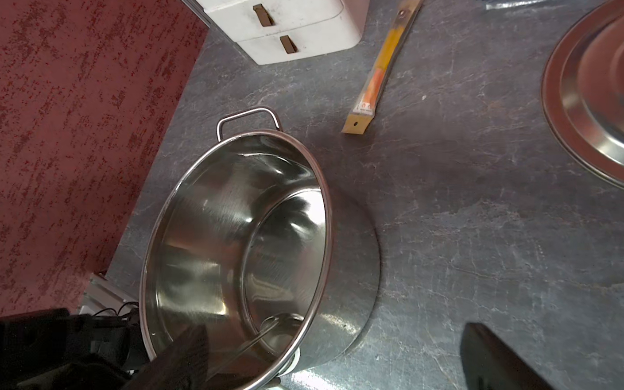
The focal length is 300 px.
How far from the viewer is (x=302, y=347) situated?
0.275 m

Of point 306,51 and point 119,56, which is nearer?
point 306,51

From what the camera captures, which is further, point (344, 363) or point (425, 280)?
point (344, 363)

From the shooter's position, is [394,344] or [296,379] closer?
[394,344]

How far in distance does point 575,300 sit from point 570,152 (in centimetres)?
15.3

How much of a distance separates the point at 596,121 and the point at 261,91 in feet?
1.842

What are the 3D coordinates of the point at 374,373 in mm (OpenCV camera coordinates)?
(77, 202, 373)

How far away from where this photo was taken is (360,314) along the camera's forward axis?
14.08 inches

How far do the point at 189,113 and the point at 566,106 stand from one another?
2.478 ft

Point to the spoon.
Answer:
(253,340)

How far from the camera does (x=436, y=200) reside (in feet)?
1.277

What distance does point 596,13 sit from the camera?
1.125 feet

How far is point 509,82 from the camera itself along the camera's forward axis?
0.381 metres

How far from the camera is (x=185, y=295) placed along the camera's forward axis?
1.382 ft

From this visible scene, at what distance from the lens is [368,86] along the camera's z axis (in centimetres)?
48.1

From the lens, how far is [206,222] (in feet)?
1.466

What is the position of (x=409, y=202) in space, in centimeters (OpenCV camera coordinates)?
(13.7, 0.9, 40.8)

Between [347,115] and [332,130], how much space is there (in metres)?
0.036
